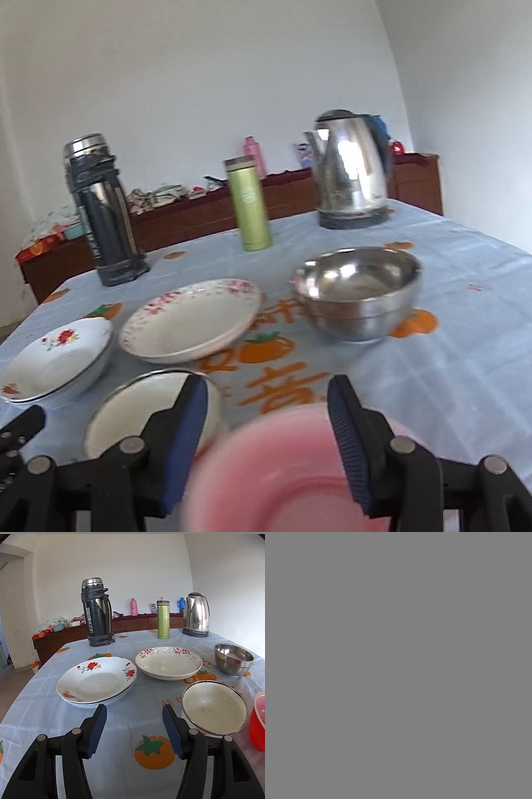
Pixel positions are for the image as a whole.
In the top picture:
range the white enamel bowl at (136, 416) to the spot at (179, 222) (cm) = 223
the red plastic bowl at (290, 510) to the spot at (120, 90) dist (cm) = 300
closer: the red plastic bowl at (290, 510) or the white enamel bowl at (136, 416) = red plastic bowl
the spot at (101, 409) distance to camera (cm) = 20
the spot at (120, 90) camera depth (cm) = 230
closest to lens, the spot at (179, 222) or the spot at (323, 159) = spot at (323, 159)
